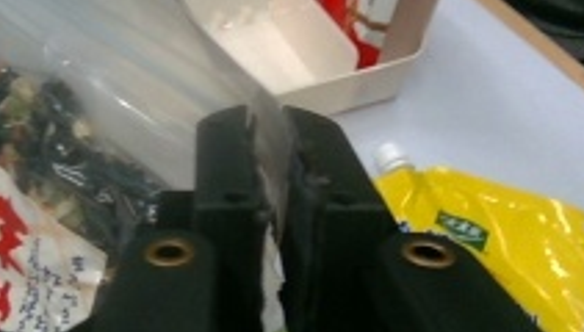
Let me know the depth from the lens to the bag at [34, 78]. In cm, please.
11.0
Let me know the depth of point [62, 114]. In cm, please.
10.6
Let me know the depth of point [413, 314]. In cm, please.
6.4
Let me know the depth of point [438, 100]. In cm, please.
48.5
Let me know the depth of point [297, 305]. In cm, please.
8.2
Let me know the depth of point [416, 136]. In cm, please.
45.7
